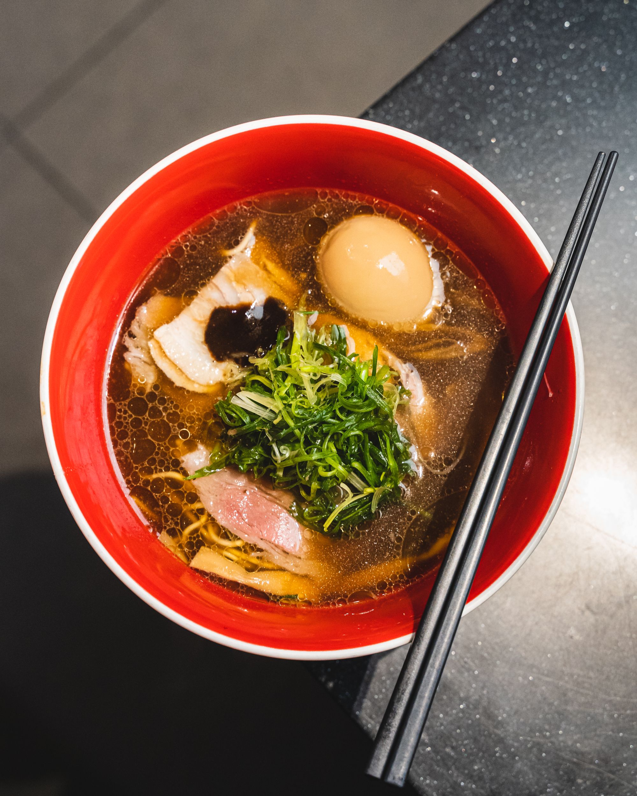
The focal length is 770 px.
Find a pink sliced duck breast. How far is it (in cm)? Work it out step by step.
Pixel: (250, 510)
Endpoints: (185, 456), (304, 567)
Apparent size = sqrt((304 - 185)^2 + (567 - 456)^2) = 163 px
Real size: about 6.4 cm
Depth = focal length * real size / apparent size = 770 * 6.4 / 163 = 30.2 cm
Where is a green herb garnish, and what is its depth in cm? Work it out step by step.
Pixel: (317, 427)
Endpoints: (260, 357), (379, 505)
Apparent size = sqrt((379 - 260)^2 + (505 - 357)^2) = 190 px
Real size: about 7.2 cm
Depth = focal length * real size / apparent size = 770 * 7.2 / 190 = 29.2 cm
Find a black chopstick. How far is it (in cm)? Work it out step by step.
Pixel: (482, 505)
Endpoints: (386, 778), (611, 157)
Apparent size = sqrt((611 - 386)^2 + (778 - 157)^2) = 661 px
Real size: about 20.6 cm
Depth = focal length * real size / apparent size = 770 * 20.6 / 661 = 24.0 cm
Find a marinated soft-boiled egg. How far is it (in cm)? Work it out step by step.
Pixel: (380, 270)
Endpoints: (322, 238), (440, 303)
Apparent size = sqrt((440 - 322)^2 + (303 - 238)^2) = 135 px
Real size: about 5.4 cm
Depth = focal length * real size / apparent size = 770 * 5.4 / 135 = 30.8 cm
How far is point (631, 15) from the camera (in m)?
0.324
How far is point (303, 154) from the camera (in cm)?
28.5
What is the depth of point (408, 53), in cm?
37.4
